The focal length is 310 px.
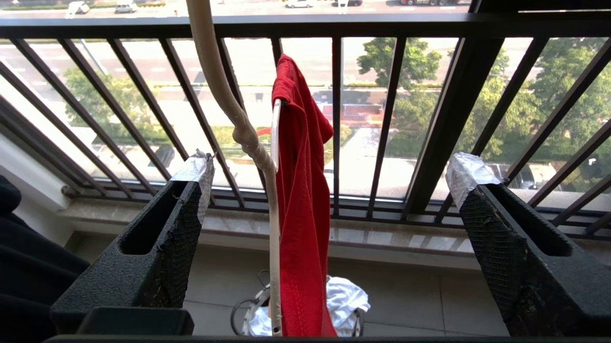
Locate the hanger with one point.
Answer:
(224, 86)

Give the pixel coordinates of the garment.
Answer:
(301, 215)

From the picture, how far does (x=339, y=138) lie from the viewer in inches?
37.04

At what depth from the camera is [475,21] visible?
1.806ft
